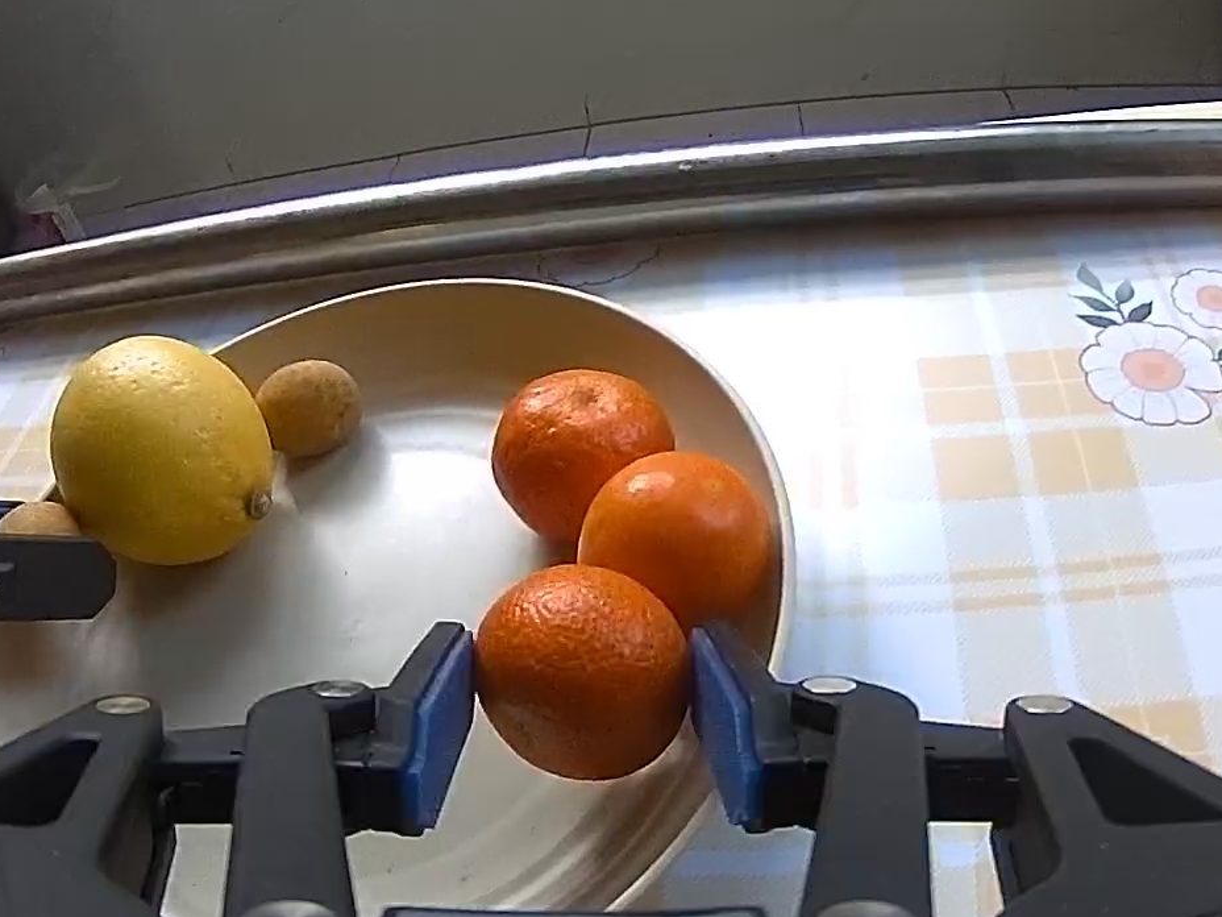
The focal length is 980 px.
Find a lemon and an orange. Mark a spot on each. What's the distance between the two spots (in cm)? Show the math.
Lemon: pixel (161, 451), depth ≈ 20.7 cm
Orange: pixel (585, 676), depth ≈ 12.6 cm
Offset in the image plane ≈ 9.7 cm
Depth offset = 20.7 − 12.6 = 8.1 cm
Straight-line distance = √(offset in the image plane² + depth offset²) = √(9.7² + 8.1²) = 12.6 cm
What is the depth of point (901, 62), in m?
1.229
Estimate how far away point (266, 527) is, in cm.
24.4
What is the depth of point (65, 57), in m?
1.356
